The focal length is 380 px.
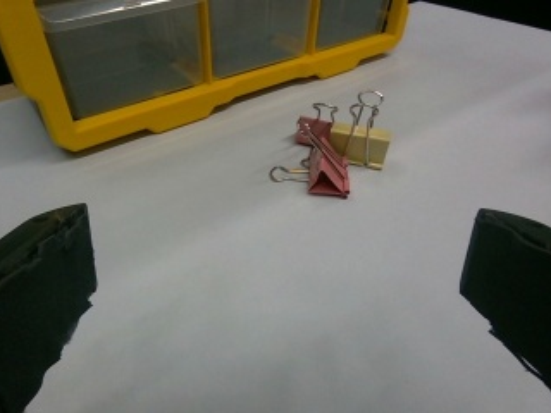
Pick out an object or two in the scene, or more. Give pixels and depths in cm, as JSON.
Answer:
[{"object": "red clip", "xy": [326, 169], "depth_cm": 25.4}, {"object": "organizer", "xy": [138, 78], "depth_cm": 28.5}, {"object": "tan clip", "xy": [360, 141], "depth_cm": 27.3}]

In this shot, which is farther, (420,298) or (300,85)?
(300,85)

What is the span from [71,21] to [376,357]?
0.259m

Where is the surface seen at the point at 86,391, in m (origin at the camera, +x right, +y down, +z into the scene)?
(-0.081, 0.079, 0.152)

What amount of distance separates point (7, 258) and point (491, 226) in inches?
3.76

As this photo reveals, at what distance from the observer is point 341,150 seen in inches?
11.05

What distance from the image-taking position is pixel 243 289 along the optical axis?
0.197 metres

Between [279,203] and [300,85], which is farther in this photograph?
[300,85]

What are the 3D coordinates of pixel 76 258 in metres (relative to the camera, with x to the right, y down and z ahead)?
(-0.043, 0.011, 0.077)

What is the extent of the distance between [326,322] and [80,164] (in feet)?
0.692

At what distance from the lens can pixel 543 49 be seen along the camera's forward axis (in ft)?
1.623

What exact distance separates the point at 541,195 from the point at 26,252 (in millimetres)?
310

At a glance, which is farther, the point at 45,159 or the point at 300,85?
the point at 300,85

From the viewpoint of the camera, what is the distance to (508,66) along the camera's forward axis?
45.0 centimetres

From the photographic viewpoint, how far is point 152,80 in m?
0.292

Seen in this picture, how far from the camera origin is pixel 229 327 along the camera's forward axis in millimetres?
180

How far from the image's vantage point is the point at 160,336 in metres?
0.173

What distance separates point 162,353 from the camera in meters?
0.167
